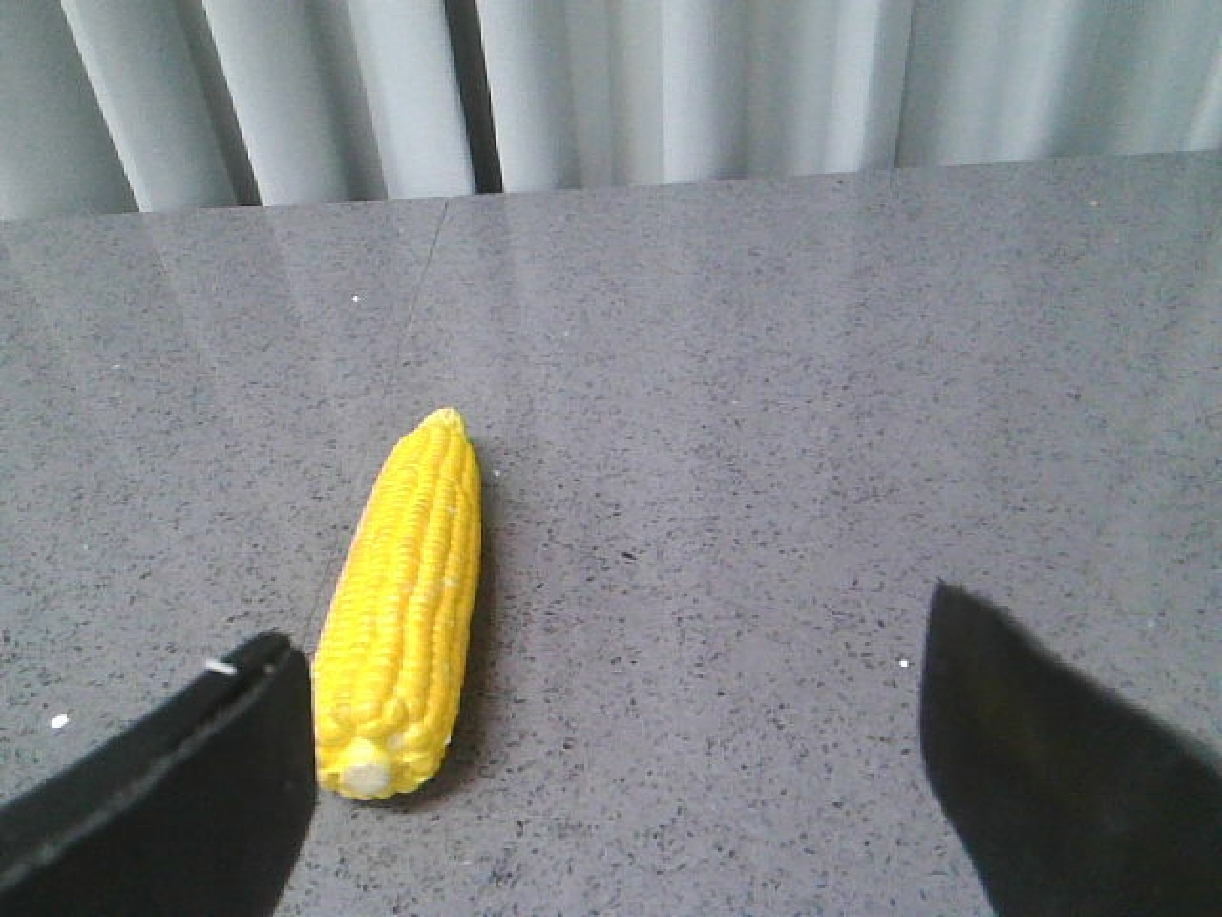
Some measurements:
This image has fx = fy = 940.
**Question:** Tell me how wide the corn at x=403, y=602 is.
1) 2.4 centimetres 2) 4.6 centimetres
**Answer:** 2

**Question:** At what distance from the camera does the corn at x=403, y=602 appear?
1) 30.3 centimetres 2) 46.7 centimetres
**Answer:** 1

